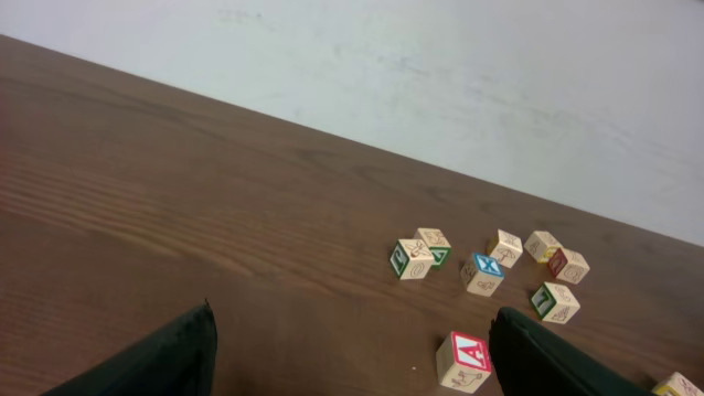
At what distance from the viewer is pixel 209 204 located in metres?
0.366

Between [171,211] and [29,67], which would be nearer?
[171,211]

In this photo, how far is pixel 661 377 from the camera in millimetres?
360

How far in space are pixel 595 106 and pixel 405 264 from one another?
45.5 centimetres

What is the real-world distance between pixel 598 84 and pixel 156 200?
0.637 meters

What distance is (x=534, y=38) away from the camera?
52.1 centimetres

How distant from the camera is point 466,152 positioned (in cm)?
61.8

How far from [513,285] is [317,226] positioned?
237 mm

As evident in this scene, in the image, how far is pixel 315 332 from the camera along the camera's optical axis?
281 mm

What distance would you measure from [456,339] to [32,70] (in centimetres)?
61.8

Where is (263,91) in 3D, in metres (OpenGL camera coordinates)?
(-0.142, 0.171, -0.573)

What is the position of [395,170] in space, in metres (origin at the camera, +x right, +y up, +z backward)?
(0.069, 0.043, -0.565)

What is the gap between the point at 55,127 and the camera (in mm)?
395

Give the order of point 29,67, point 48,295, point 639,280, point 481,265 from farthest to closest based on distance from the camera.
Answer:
point 639,280
point 29,67
point 481,265
point 48,295

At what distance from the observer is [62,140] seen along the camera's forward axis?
1.242 feet

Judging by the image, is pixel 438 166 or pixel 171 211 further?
pixel 438 166

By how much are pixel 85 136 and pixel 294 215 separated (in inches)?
9.84

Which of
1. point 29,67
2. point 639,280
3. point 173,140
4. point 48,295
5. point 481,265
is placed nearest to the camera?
point 48,295

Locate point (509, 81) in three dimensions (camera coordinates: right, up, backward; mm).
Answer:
(245, 182, -553)

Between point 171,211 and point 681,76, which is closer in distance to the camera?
point 171,211

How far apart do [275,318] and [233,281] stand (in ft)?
0.160

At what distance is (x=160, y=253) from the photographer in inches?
11.75

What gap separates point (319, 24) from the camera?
1.709 ft
